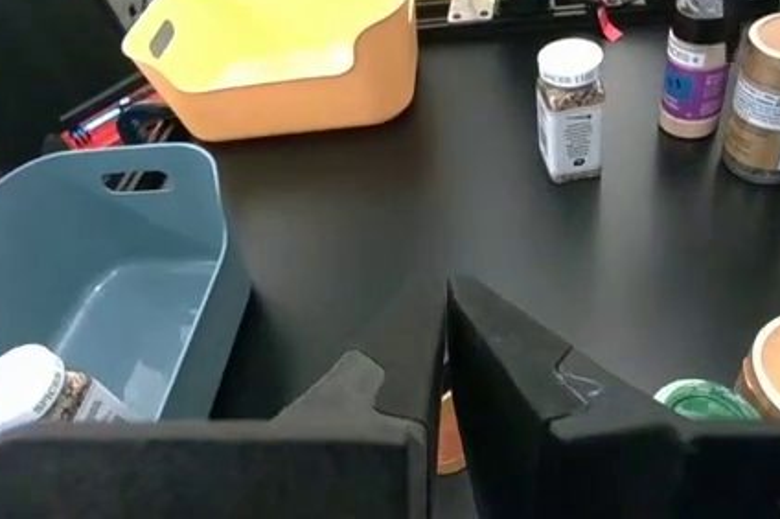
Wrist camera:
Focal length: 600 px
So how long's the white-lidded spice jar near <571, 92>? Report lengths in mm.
Approximately 111 mm.
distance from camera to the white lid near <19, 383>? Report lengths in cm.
The depth is 31.4 cm.
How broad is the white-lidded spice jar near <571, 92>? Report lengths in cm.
About 4.6 cm across.
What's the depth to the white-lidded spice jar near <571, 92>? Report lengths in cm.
Close to 42.5 cm.
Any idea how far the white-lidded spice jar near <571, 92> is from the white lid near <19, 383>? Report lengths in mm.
Around 386 mm.
